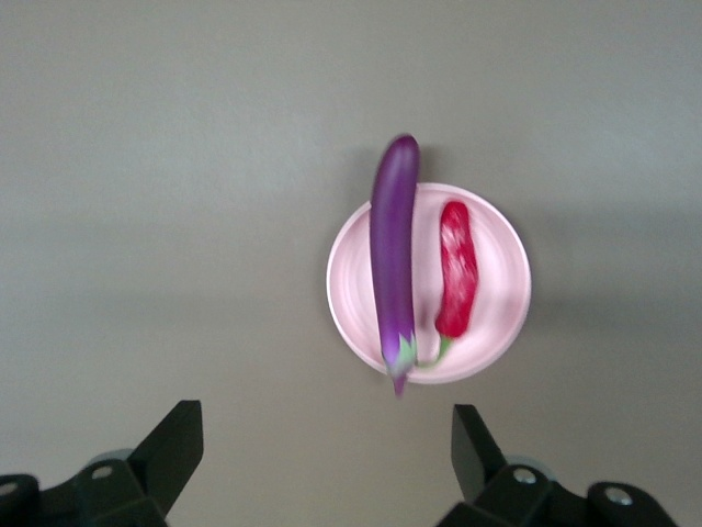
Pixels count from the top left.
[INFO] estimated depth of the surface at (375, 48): 41.0 centimeters.
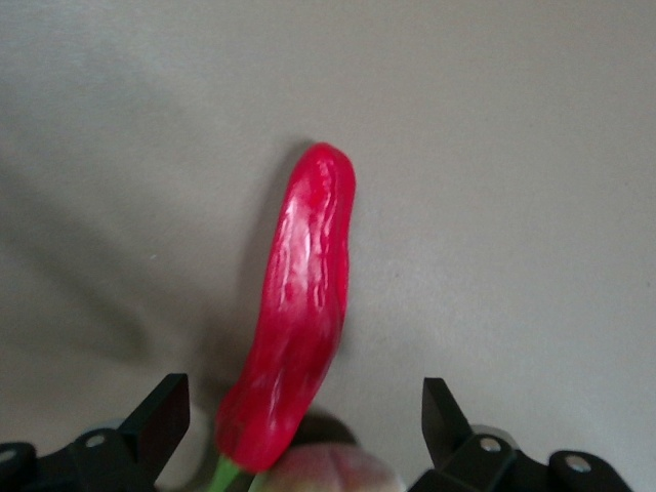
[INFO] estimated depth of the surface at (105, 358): 16.2 centimeters.
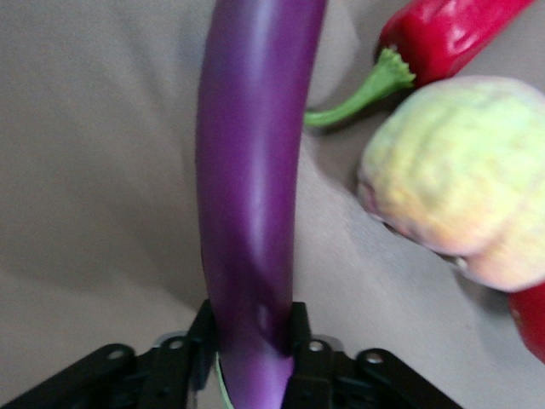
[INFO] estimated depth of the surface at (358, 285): 16.9 centimeters.
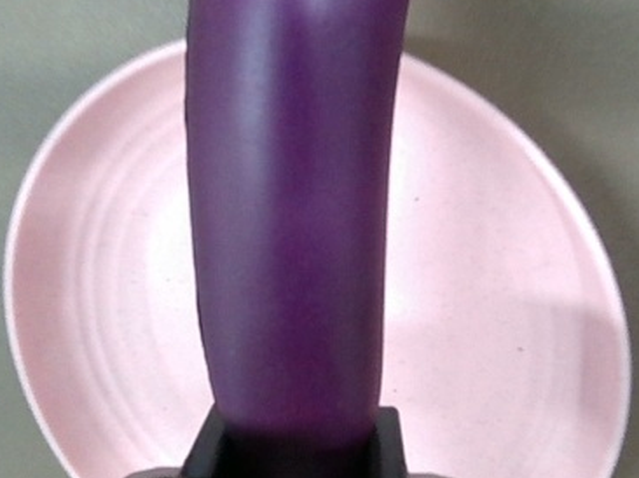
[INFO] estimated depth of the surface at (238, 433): 13.9 centimeters.
